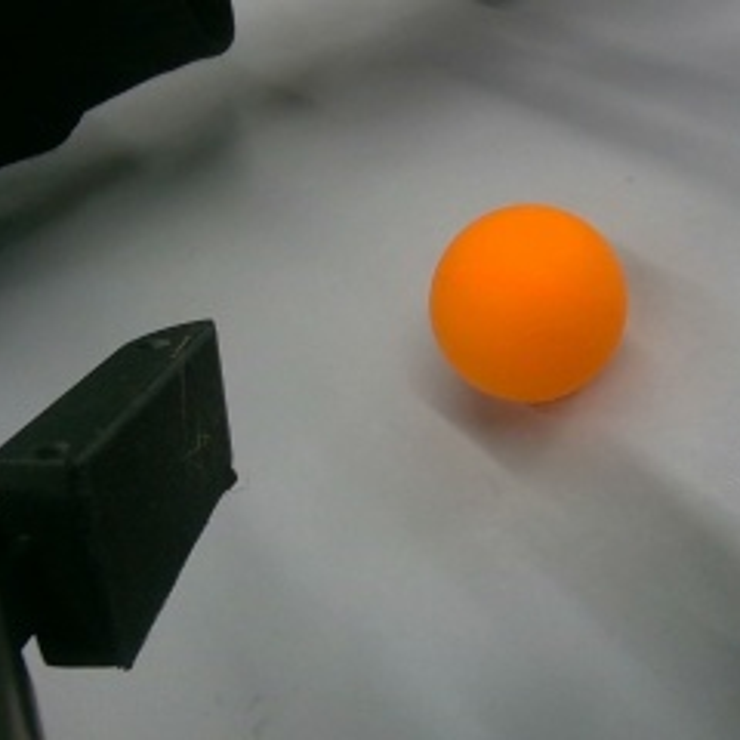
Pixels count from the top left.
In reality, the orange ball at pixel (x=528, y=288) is 4 cm wide.
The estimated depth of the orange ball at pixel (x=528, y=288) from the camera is 12 cm.
